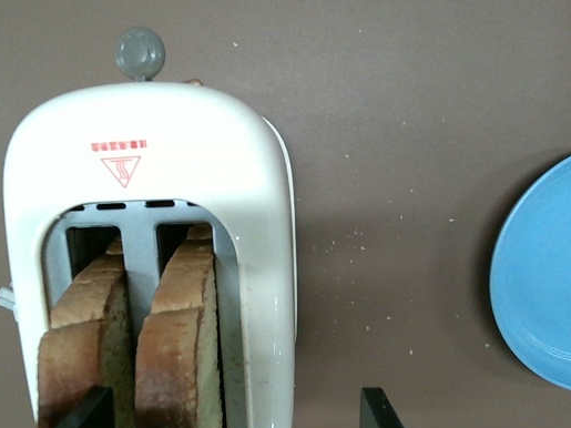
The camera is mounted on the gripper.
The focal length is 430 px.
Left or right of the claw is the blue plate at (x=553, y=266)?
Should be right.
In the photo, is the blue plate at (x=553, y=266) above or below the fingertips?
In the photo, the blue plate at (x=553, y=266) is above the fingertips.
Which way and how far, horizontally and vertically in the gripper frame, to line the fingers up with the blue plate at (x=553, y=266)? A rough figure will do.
You'd move 24 centimetres right and 2 centimetres up.
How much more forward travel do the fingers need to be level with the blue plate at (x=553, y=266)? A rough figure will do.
17 centimetres more.
